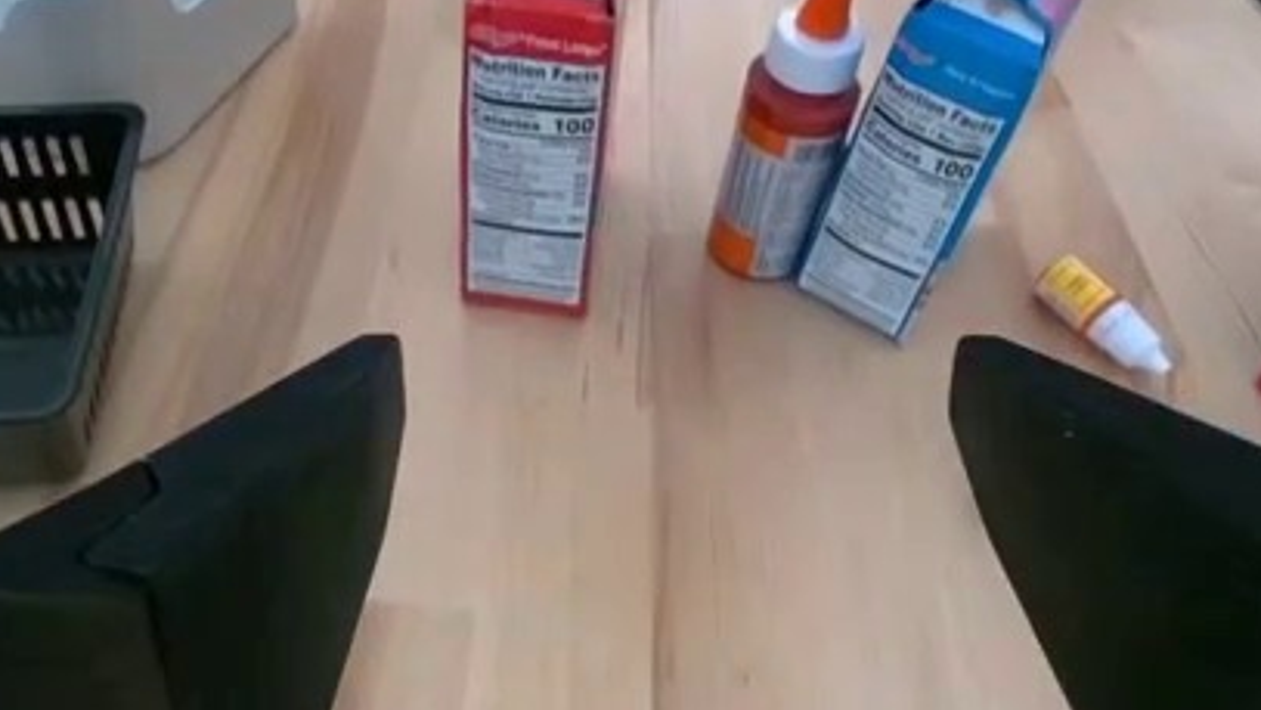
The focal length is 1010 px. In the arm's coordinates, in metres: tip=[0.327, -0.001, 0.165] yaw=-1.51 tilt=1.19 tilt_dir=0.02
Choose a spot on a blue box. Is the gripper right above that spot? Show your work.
Blue box: at (943, 113)
Going straight down, the gripper lands: below the picture
Error right in the picture ~ 0.088 m
Error up in the picture ~ 0.148 m
Picture right, in the arm's axes = (cos(yaw), sin(yaw)) = (cos(-1.51), sin(-1.51)) = (0.061, -0.998)
Picture up, in the arm's axes = (-sin(yaw), cos(yaw)) = (0.998, 0.061)
Move = error right * picture right + error up * picture up = 0.088 * (0.061, -0.998) + 0.148 * (0.998, 0.061) = (0.153, -0.079) m
New position = tip + move = (0.327, -0.001) + (0.153, -0.079) = (0.480, -0.080) m
Length of the move = sqrt(0.153**2 + (-0.079)**2) = 0.172 m
Lined up (within 0.02 m)? 0.172 >= 0.02, so no
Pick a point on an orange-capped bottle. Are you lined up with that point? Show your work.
Orange-capped bottle: at (782, 128)
Going straight down, the gripper lands: below the picture
Error right in the picture ~ 0.055 m
Error up in the picture ~ 0.175 m
Picture right, in the arm's axes = (cos(yaw), sin(yaw)) = (cos(-1.51), sin(-1.51)) = (0.061, -0.998)
Picture up, in the arm's axes = (-sin(yaw), cos(yaw)) = (0.998, 0.061)
Move = error right * picture right + error up * picture up = 0.055 * (0.061, -0.998) + 0.175 * (0.998, 0.061) = (0.178, -0.044) m
New position = tip + move = (0.327, -0.001) + (0.178, -0.044) = (0.505, -0.045) m
Length of the move = sqrt(0.178**2 + (-0.044)**2) = 0.183 m
Lined up (within 0.02 m)? 0.183 >= 0.02, so no
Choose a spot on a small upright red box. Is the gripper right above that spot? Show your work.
Small upright red box: at (534, 82)
Going straight down, the gripper lands: below the picture
Error right in the picture ~ -0.021 m
Error up in the picture ~ 0.146 m
Picture right, in the arm's axes = (cos(yaw), sin(yaw)) = (cos(-1.51), sin(-1.51)) = (0.061, -0.998)
Picture up, in the arm's axes = (-sin(yaw), cos(yaw)) = (0.998, 0.061)
Move = error right * picture right + error up * picture up = -0.021 * (0.061, -0.998) + 0.146 * (0.998, 0.061) = (0.144, 0.030) m
New position = tip + move = (0.327, -0.001) + (0.144, 0.030) = (0.471, 0.029) m
Length of the move = sqrt(0.144**2 + 0.030**2) = 0.147 m
Lined up (within 0.02 m)? 0.147 >= 0.02, so no
